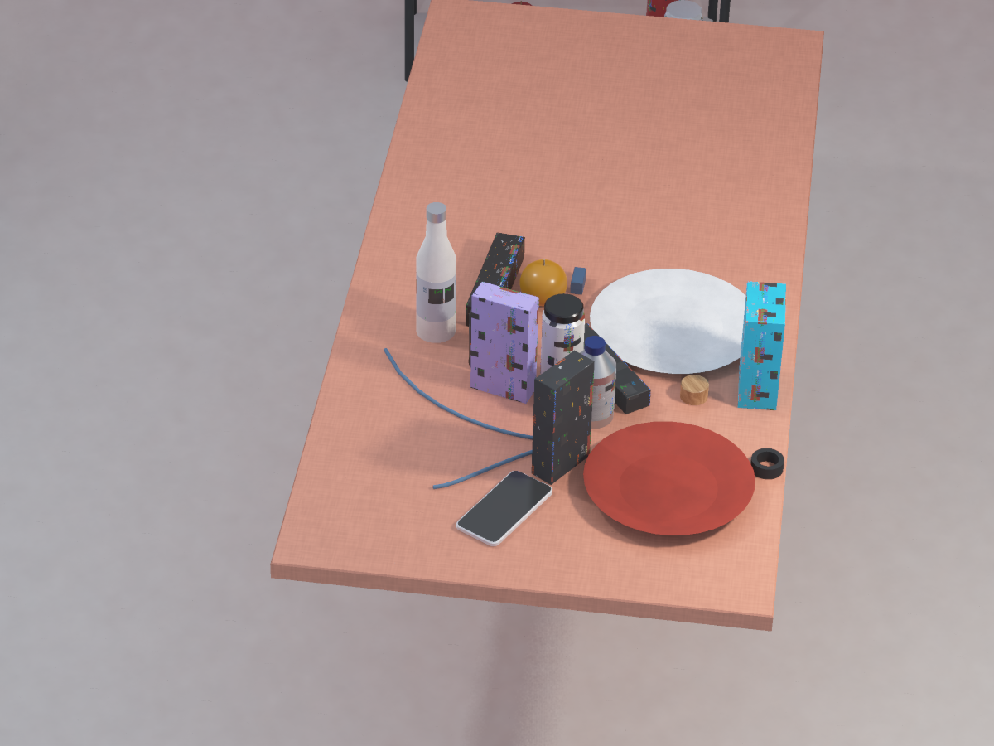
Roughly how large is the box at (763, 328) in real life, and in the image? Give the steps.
Physical size ≈ 18.9 cm
Endpoints: (756, 409), (767, 283)
Apparent size = sqrt((767 - 756)^2 + (409 - 283)^2) = 126 px
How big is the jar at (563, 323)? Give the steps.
Physical size ≈ 9.5 cm
Endpoints: (562, 358), (564, 293)
Apparent size = sqrt((564 - 562)^2 + (358 - 293)^2) = 65 px
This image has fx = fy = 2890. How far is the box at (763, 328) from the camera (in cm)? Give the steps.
Distance = focal length * physical size / apparent size = 2890 * 18.9 / 126 = 433.5 cm
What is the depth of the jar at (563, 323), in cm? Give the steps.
Distance = focal length * physical size / apparent size = 2890 * 9.5 / 65 = 422.4 cm
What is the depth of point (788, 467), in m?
5.20
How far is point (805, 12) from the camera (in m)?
6.38
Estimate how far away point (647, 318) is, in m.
4.44
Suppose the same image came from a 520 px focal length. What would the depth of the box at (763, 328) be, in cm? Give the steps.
Distance = focal length * physical size / apparent size = 520 * 18.9 / 126 = 78.0 cm
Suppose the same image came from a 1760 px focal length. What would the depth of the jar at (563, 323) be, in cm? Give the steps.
Distance = focal length * physical size / apparent size = 1760 * 9.5 / 65 = 257.2 cm
